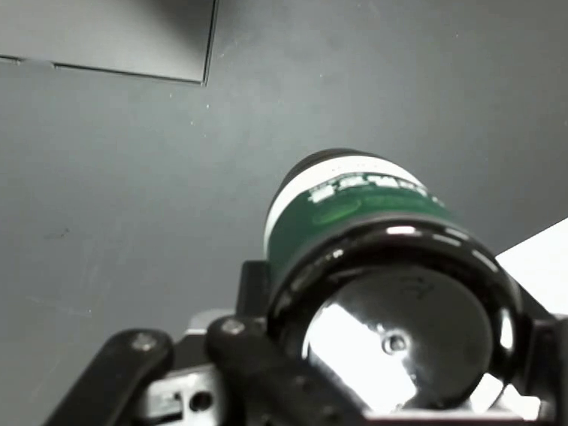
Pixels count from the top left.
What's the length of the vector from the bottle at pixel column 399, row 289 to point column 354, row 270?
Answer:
1.2 cm
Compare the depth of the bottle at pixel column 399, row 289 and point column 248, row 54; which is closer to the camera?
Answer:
The bottle at pixel column 399, row 289
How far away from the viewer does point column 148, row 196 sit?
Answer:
46.5 cm
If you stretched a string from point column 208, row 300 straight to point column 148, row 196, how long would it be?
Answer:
13.0 cm
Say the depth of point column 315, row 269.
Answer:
12.5 cm
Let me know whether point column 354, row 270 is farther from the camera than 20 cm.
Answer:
No
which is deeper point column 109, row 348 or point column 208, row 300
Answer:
Point column 208, row 300
